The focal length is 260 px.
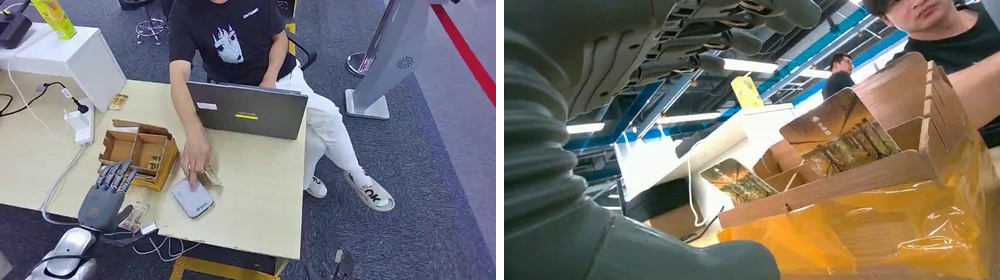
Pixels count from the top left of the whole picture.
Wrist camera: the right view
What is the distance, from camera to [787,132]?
161 millimetres

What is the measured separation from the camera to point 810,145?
16.0 centimetres

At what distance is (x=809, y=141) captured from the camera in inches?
6.25

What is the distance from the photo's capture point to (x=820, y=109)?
14.3cm

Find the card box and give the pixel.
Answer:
(880,170)
